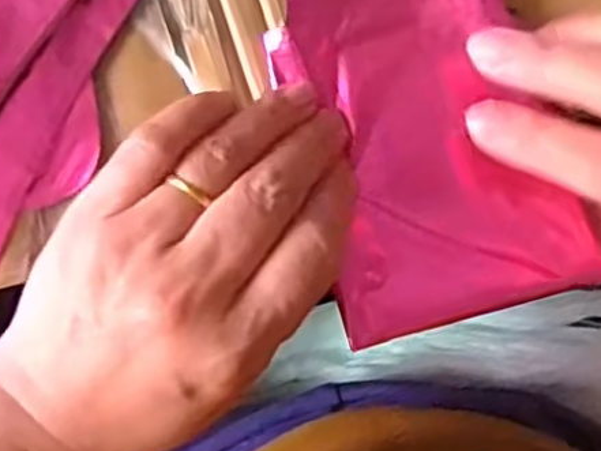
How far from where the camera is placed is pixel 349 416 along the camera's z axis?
1.327ft

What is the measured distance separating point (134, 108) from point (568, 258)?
0.15m

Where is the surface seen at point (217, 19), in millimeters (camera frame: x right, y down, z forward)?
(-28, -70, 291)

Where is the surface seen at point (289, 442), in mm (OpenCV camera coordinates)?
(-5, 98, 403)

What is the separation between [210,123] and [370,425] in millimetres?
196

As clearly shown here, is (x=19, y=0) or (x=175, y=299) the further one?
(x=19, y=0)

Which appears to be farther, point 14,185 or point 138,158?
point 14,185

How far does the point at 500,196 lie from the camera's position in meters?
0.28

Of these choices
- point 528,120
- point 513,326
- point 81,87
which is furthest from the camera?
point 513,326

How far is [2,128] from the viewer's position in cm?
28.2

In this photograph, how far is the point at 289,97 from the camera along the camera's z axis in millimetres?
270

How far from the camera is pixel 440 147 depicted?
0.932 feet

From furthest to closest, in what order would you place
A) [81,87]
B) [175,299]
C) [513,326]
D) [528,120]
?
1. [513,326]
2. [81,87]
3. [528,120]
4. [175,299]

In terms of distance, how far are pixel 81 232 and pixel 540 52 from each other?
0.469 ft

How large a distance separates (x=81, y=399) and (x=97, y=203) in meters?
0.06

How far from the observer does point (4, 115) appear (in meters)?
0.28

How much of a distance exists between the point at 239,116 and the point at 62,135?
67 millimetres

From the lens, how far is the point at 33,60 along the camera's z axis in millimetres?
284

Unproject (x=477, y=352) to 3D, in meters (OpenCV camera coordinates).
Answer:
(0.096, 0.069, 0.479)

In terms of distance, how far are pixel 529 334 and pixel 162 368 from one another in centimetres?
28.8

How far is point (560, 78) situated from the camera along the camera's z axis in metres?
0.25

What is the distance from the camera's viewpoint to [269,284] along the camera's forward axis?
240 millimetres
